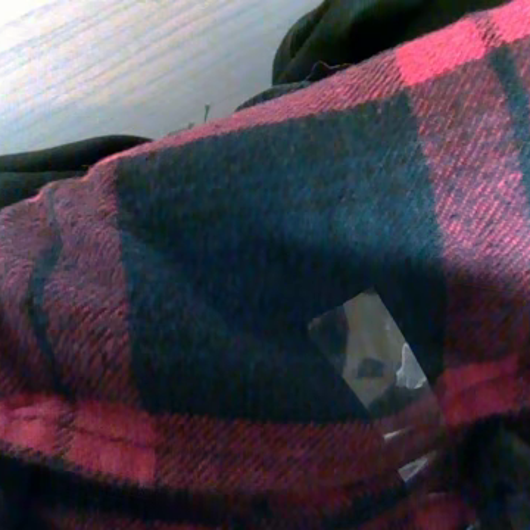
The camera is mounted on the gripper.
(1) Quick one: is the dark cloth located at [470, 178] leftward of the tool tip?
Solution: no
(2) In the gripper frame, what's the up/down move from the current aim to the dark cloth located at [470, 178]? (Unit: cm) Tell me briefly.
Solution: Shift 5.4 cm up to line up.
